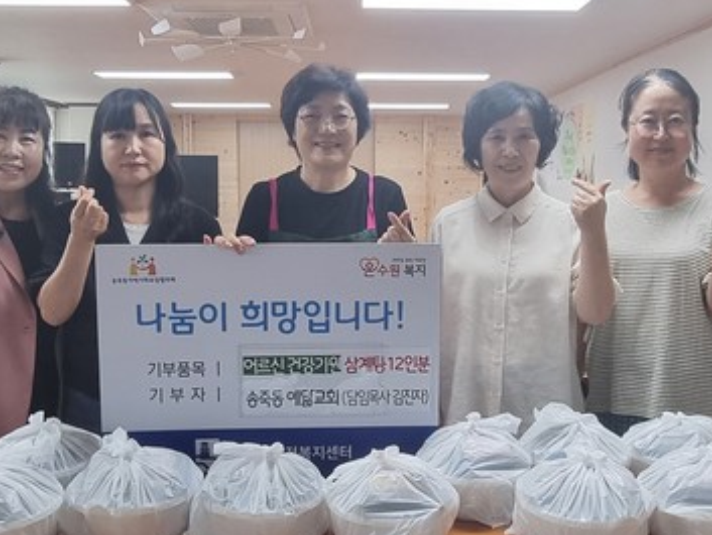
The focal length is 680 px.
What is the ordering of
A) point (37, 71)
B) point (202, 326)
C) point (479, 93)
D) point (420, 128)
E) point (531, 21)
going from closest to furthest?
point (202, 326) < point (479, 93) < point (531, 21) < point (37, 71) < point (420, 128)

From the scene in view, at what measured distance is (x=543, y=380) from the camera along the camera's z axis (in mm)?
1584

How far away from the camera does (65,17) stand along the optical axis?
174 inches

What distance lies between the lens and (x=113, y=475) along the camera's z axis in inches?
46.1

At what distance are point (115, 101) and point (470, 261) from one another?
3.09 feet

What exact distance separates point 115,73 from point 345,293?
20.6ft

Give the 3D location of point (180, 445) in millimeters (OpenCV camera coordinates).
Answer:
(-354, 358, 1393)

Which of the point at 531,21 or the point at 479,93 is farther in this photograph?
the point at 531,21

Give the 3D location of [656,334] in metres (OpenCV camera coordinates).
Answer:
(0.70, 0.16, 1.59)

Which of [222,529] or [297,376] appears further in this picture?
[297,376]

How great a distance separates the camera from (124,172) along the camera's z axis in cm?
167

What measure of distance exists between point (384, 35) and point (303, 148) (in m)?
3.31

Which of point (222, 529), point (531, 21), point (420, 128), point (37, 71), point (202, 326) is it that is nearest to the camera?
point (222, 529)

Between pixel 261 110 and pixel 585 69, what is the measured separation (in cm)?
520

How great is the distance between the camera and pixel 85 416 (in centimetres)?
163

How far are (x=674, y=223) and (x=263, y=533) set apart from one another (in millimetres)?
1182

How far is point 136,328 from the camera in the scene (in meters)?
1.39

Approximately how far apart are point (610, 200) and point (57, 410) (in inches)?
58.2

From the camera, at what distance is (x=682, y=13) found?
13.7 feet

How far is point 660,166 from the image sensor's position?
1630mm

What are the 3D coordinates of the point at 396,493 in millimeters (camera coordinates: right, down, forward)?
(66, 368, 1118)

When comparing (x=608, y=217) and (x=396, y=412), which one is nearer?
(x=396, y=412)

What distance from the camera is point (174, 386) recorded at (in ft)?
4.57
